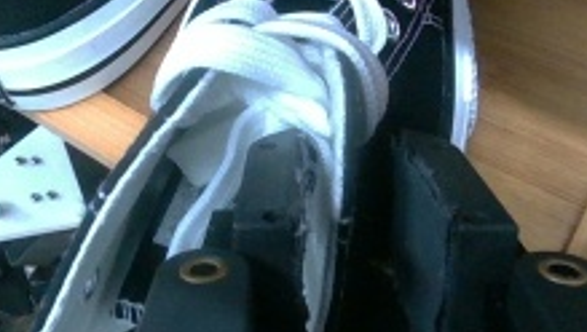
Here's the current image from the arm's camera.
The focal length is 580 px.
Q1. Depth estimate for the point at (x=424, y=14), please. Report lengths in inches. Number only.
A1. 5.6

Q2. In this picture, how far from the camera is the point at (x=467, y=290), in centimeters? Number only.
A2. 7.7

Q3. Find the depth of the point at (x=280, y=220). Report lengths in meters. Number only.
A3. 0.078

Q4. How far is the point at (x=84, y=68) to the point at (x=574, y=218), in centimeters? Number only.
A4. 16.0

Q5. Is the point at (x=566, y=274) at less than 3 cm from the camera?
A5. No

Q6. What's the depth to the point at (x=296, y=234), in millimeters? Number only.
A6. 77

